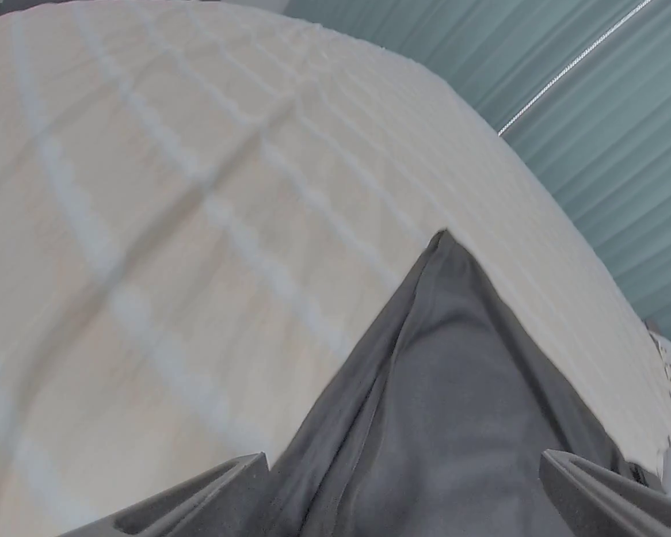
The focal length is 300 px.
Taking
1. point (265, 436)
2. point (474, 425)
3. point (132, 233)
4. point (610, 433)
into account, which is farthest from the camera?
point (610, 433)

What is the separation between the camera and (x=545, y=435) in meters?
0.194

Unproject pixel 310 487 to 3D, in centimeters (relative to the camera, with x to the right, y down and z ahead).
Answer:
(-1.6, 9.9, 11.6)

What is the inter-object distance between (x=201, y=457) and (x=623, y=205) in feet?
5.717

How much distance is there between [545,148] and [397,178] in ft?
4.507

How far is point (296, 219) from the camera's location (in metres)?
0.214

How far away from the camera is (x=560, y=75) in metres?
1.020

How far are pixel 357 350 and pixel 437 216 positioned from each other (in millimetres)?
209

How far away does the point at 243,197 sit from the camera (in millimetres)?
202

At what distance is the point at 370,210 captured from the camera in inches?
10.35

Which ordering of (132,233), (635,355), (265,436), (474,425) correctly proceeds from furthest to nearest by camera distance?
(635,355) → (474,425) → (132,233) → (265,436)

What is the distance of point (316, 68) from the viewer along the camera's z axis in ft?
1.341

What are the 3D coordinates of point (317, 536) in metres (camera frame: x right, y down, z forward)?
(-0.014, 0.114, 0.100)

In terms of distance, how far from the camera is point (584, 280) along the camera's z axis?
0.561 m

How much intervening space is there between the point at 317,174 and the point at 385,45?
68.65 inches

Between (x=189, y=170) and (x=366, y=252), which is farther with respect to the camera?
(x=366, y=252)

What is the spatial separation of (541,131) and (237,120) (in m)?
1.516

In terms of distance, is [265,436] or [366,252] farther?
[366,252]

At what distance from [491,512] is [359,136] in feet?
1.245

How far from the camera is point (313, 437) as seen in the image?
132 mm

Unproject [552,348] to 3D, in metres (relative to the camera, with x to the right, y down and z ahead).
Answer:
(0.259, 0.092, 0.288)

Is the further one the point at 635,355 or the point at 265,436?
the point at 635,355

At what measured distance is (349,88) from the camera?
1.407ft
